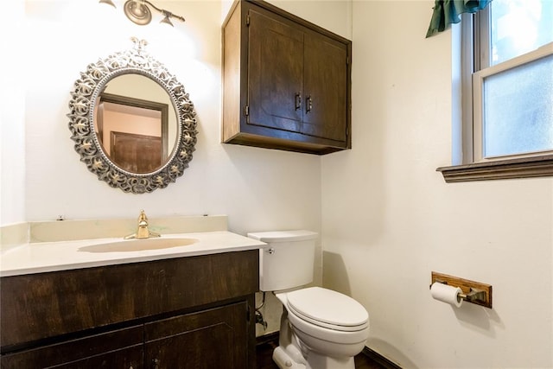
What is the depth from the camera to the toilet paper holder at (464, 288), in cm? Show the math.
Edges: (429, 285), (492, 301)
True size across the view ≈ 27.9 cm
Size in pixels = √((492 − 429)² + (301 − 285)²) = 65 px
Focal length ≈ 260 px
Distance = focal length × true size ÷ size in pixels = 260 × 27.9 ÷ 65 = 111.6 cm
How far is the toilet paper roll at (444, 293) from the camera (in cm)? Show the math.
Edges: (430, 287), (463, 299)
True size across the view ≈ 15.6 cm
Size in pixels = √((463 − 430)² + (299 − 287)²) = 35 px
Distance = focal length × true size ÷ size in pixels = 260 × 15.6 ÷ 35 = 115.9 cm
